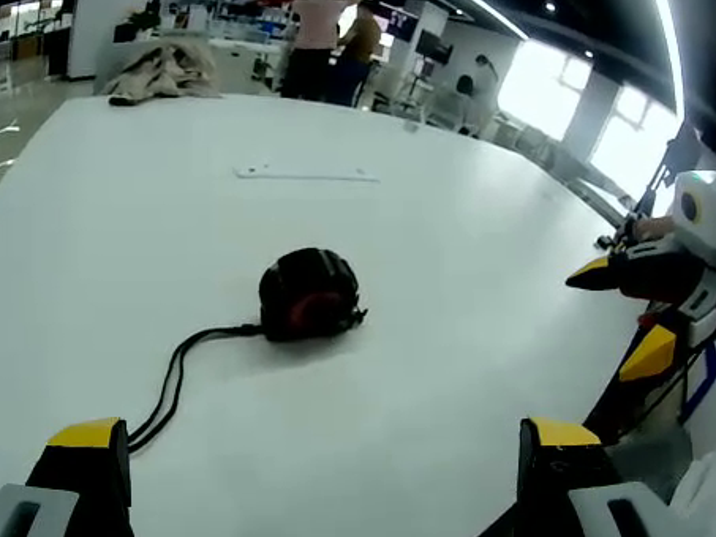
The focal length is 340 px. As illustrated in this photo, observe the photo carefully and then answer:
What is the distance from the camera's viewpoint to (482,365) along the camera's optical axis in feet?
1.192

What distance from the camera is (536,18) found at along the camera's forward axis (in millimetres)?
3891

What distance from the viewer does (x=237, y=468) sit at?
202 millimetres

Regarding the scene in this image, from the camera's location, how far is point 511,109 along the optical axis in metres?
5.095

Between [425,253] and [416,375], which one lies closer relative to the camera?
[416,375]

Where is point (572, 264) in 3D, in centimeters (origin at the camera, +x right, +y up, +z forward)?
(55.0, 0.8, 72.8)

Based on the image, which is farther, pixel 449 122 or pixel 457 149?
pixel 449 122

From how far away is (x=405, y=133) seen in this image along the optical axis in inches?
43.70

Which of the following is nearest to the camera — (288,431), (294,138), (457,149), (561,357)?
(288,431)

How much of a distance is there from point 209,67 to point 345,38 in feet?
7.401

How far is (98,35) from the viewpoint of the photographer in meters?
2.889

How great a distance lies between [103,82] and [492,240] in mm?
1282

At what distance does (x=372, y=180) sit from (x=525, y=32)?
6313 millimetres

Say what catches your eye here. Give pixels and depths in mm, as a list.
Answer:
- white counter (376, 199): 603 mm

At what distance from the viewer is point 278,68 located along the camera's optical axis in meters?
3.019

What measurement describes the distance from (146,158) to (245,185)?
0.649 feet

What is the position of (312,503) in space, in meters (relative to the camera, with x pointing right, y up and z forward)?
(-0.031, -0.172, 0.199)

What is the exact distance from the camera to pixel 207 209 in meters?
0.421
